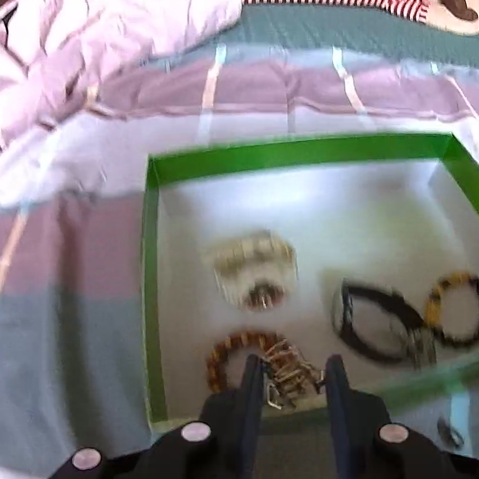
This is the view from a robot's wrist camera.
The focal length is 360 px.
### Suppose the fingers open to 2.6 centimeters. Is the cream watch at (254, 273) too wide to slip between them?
Yes

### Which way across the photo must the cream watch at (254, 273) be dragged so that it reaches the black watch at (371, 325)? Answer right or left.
right

